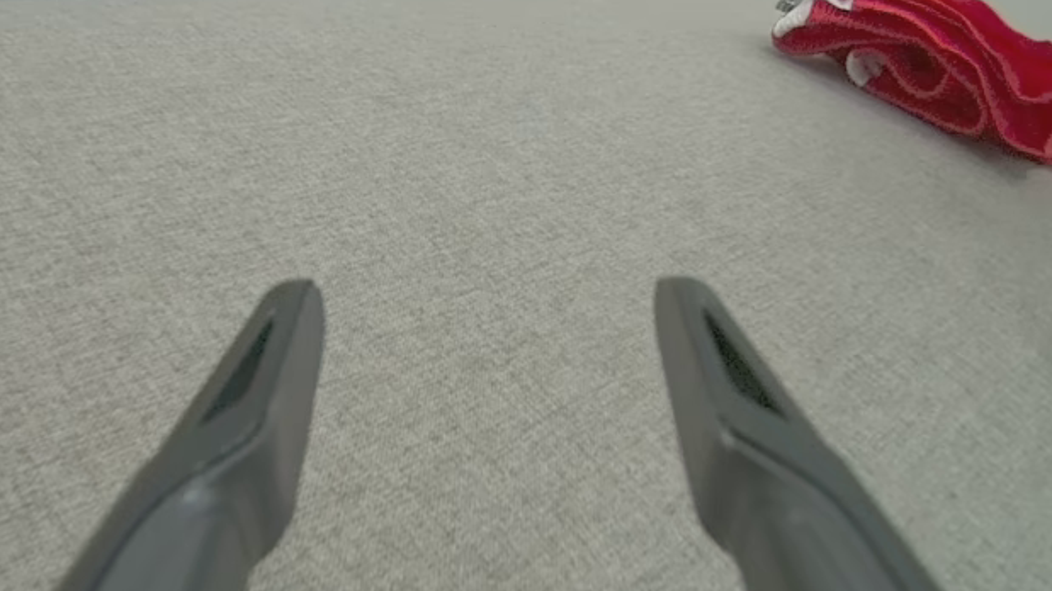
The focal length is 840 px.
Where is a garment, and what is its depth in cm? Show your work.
Location: (944, 53)
Edges: (921, 119), (980, 1)
Span in the image = √((980 − 921)² + (119 − 1)²) = 132 px
Actual span ≈ 6.5 cm
Distance = focal length × actual span ÷ span in the image = 840 × 6.5 ÷ 132 = 41.4 cm
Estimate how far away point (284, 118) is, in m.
0.265
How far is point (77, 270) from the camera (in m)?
0.182
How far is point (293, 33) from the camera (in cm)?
33.5
